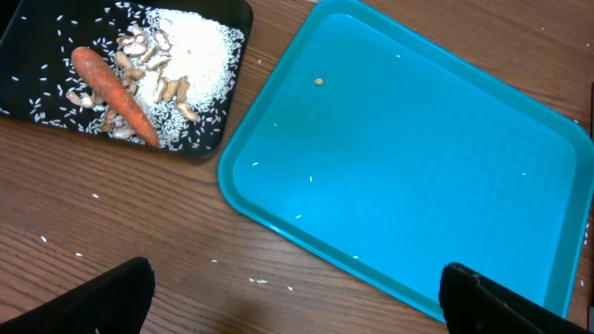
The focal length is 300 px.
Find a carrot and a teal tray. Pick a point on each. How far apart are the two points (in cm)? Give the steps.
Carrot: at (91, 68), depth ≈ 29.1 cm
Teal tray: at (413, 171), depth ≈ 35.3 cm
Difference in the image plane ≈ 35.2 cm
Depth difference = 35.3 - 29.1 = 6.2 cm
Total distance = √(difference in the image plane² + depth difference²) = √(35.2² + 6.2²) = 35.7 cm
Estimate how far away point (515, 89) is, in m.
0.392
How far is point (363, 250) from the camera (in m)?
0.324
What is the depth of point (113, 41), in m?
0.331
